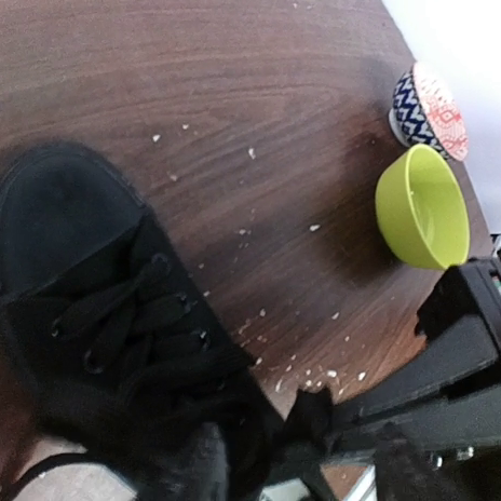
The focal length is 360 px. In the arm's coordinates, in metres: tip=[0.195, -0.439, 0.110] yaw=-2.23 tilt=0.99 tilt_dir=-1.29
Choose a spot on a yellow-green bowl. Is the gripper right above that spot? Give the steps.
Yellow-green bowl: at (436, 220)
Where the gripper would land: (279, 436)
Error right in the image ≈ 0.235 m
Error up in the image ≈ 0.156 m
Image right, in the arm's axes = (cos(yaw), sin(yaw)) = (cos(-2.23), sin(-2.23)) = (-0.612, -0.790)
Image up, in the arm's axes = (-sin(yaw), cos(yaw)) = (0.790, -0.612)
Move = error right · image right + error up · image up = 0.235 · (-0.612, -0.790) + 0.156 · (0.790, -0.612) = (-0.021, -0.281) m
New position = tip + move = (0.195, -0.439) + (-0.021, -0.281) = (0.174, -0.720) m
Length of the move = √((-0.021)² + (-0.281)²) = 0.282 m
Lined up (within 0.02 m)? 0.282 ≥ 0.02, so no
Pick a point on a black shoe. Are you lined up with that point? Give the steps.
Black shoe: at (127, 361)
Where the gripper would land: (279, 436)
Error right in the image ≈ -0.035 m
Error up in the image ≈ 0.021 m
Image right, in the arm's axes = (cos(yaw), sin(yaw)) = (cos(-2.23), sin(-2.23)) = (-0.612, -0.790)
Image up, in the arm's axes = (-sin(yaw), cos(yaw)) = (0.790, -0.612)
Move = error right · image right + error up · image up = -0.035 · (-0.612, -0.790) + 0.021 · (0.790, -0.612) = (0.038, 0.015) m
New position = tip + move = (0.195, -0.439) + (0.038, 0.015) = (0.233, -0.424) m
Length of the move = √(0.038² + 0.015²) = 0.041 m
Lined up (within 0.02 m)? 0.041 ≥ 0.02, so no
